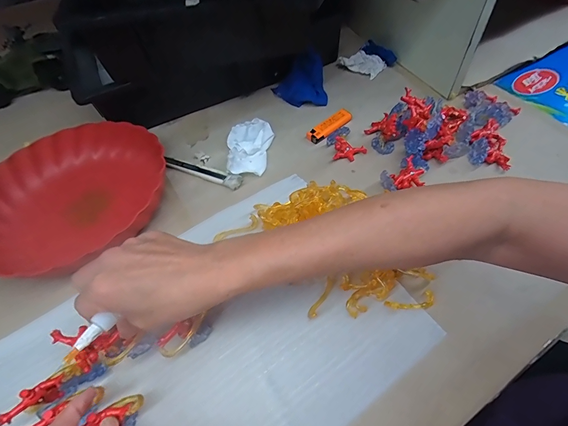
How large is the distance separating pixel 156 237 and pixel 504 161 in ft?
1.48

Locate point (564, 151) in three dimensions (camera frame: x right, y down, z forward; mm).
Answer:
(411, -91, 447)

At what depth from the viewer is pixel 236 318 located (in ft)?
1.15

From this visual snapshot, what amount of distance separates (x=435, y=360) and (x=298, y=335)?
138 mm

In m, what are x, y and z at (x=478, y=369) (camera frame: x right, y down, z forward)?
(0.194, 0.157, 0.311)

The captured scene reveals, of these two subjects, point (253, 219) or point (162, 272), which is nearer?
point (162, 272)

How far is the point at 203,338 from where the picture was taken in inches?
13.75

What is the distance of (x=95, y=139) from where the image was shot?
1.714 ft

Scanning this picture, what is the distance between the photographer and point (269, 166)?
0.47m

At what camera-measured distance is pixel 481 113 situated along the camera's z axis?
1.546 feet

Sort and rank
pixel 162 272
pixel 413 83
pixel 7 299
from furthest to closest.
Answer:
pixel 413 83, pixel 7 299, pixel 162 272

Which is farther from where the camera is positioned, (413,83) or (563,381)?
(413,83)

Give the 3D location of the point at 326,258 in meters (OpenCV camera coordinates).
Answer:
(0.034, 0.035, 0.252)

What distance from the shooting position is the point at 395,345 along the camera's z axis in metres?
0.32

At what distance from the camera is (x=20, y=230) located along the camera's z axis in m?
0.46

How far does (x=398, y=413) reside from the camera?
0.950 feet

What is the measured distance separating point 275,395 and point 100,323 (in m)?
0.17

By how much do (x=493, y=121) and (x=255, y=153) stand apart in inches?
13.80

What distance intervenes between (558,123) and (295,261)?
0.51 meters

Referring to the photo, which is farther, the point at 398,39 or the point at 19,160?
the point at 398,39

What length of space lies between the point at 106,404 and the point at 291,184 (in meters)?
0.31

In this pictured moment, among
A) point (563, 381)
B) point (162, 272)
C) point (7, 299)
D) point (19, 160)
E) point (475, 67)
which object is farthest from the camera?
point (475, 67)

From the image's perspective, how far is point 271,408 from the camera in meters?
0.30
